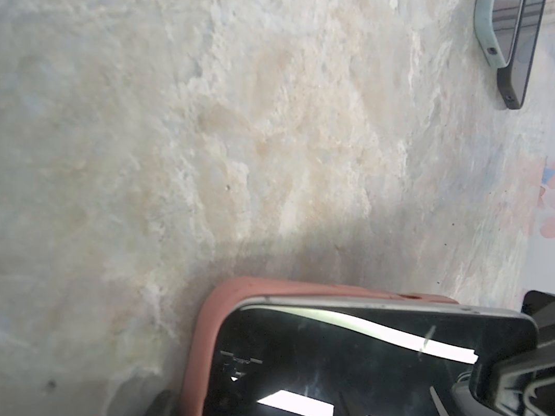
Suppose the black phone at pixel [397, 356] moved straight down the image without any sideways drift. Would it end up in the left half of the frame? Answer: no
Is it true that the black phone is anywhere but the right half of the image? Answer: no
